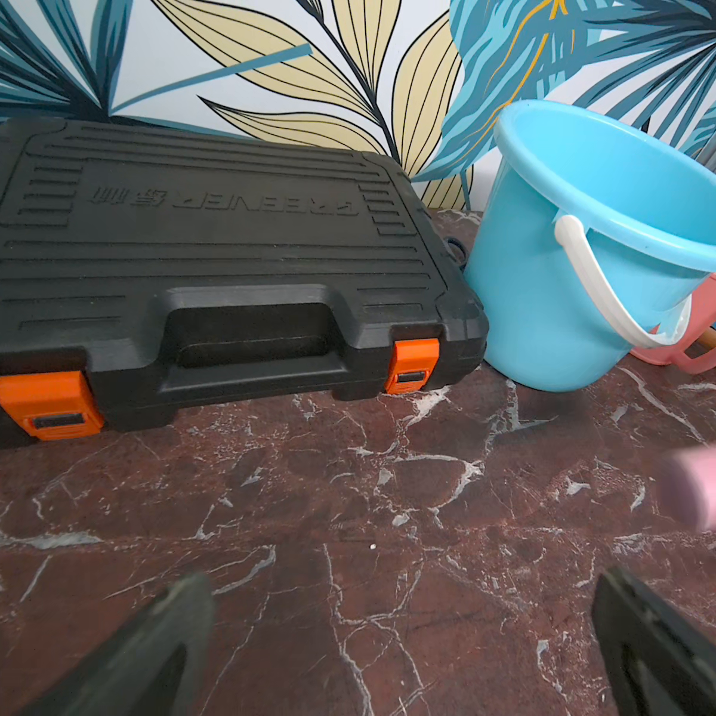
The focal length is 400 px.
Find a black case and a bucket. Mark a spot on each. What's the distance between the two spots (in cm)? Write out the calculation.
Black case: pixel (202, 269), depth ~ 27.8 cm
Bucket: pixel (612, 222), depth ~ 24.1 cm
Gap across the image ~ 26.5 cm
Depth gap = 27.8 - 24.1 = 3.7 cm
Total distance = sqrt(gap across the image**2 + depth gap**2) = sqrt(26.5**2 + 3.7**2) = 26.8 cm
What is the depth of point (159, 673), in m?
0.08
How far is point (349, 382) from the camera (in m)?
0.30
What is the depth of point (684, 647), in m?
0.07
